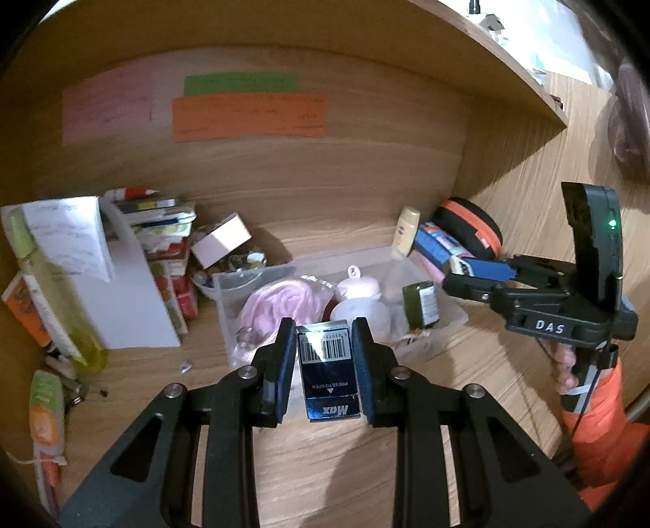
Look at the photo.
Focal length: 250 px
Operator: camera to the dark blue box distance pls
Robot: 11.2 cm
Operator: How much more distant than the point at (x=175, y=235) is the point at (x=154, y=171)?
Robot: 4.1 cm
